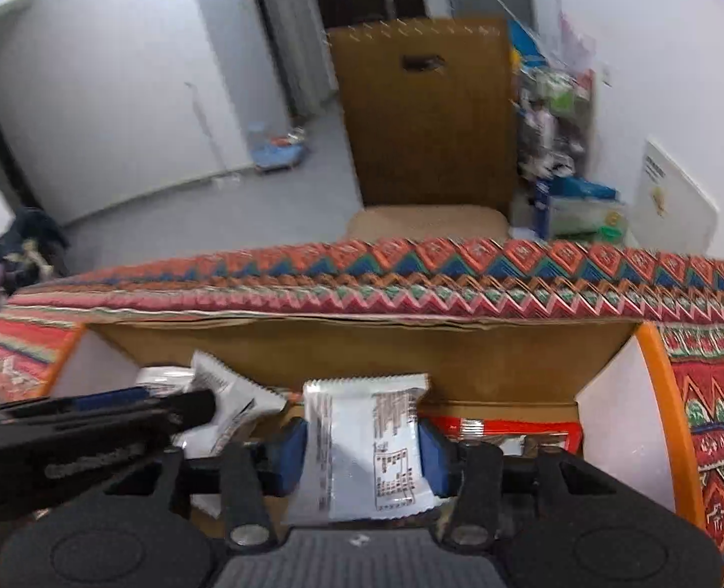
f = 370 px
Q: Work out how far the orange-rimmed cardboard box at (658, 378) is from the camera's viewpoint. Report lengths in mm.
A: Measured from the camera, the orange-rimmed cardboard box at (658, 378) is 106 millimetres away.
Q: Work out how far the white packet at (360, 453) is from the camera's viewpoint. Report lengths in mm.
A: Measured from the camera, the white packet at (360, 453) is 125 millimetres away.
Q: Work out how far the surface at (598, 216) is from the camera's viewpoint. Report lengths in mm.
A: Measured from the camera, the surface at (598, 216) is 1092 millimetres away.
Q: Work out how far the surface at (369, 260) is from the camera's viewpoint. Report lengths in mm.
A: Measured from the camera, the surface at (369, 260) is 299 millimetres away.
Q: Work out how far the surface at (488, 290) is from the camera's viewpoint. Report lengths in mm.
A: Measured from the camera, the surface at (488, 290) is 252 millimetres away.
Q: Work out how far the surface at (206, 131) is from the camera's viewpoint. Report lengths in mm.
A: Measured from the camera, the surface at (206, 131) is 2289 millimetres away.
